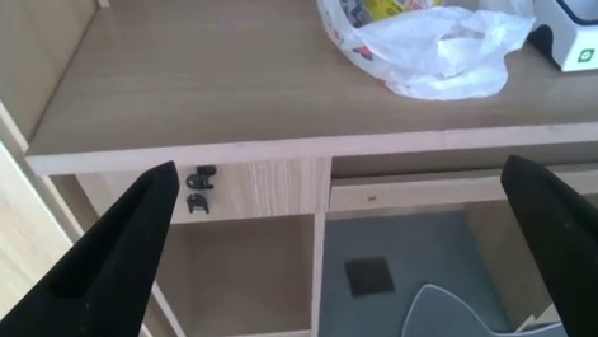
Judging by eye, the bag seen at <427, 37> is 43.4 cm from the camera.
Judging by eye, the point at <268, 308> is 89.0 cm from the camera.
Judging by eye, the point at <61, 323> is 7.4 cm from the camera.
Judging by eye, the point at <431, 121> is 46.7 cm from the camera.
Judging by eye, the point at <268, 335> is 86.2 cm from the camera.
Judging by eye, the point at <70, 154> is 42.3 cm from the camera.
The distance from the camera to the point at <535, 304> is 90.3 cm.
The point at <279, 237> appears at a camera distance of 100.3 cm.
